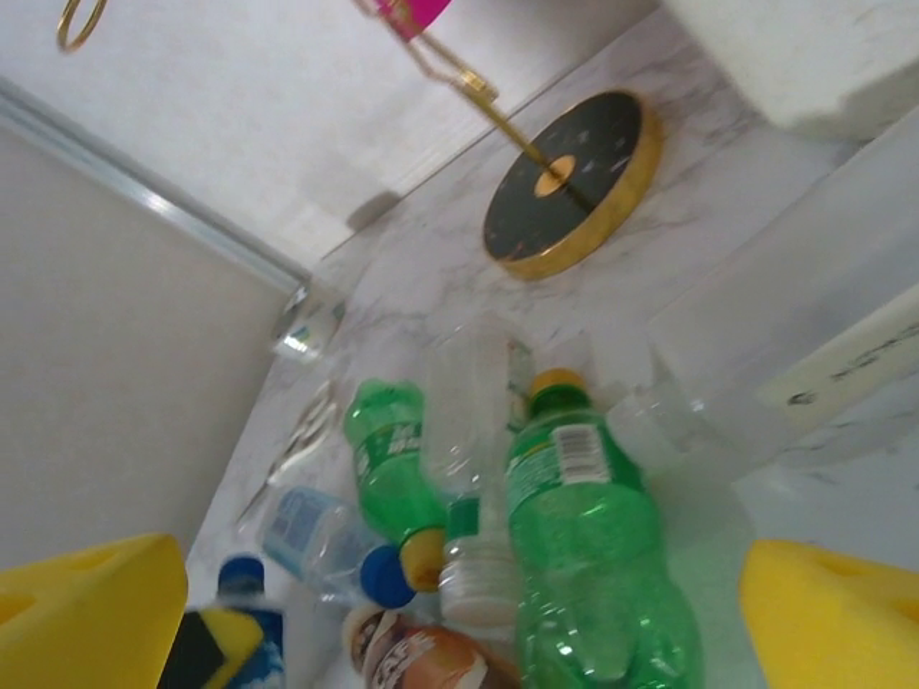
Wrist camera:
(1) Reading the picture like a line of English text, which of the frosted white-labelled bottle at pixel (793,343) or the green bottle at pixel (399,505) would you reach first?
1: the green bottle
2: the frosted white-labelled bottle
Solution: 1
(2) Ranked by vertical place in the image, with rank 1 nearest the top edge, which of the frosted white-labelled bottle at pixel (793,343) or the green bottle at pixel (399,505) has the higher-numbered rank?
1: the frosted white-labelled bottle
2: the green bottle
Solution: 2
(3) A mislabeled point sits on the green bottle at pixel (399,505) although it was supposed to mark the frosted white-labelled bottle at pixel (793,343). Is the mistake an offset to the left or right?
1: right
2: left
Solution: 2
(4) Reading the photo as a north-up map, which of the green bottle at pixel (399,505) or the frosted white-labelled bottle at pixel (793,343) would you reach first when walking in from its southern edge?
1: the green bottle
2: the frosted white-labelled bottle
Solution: 1
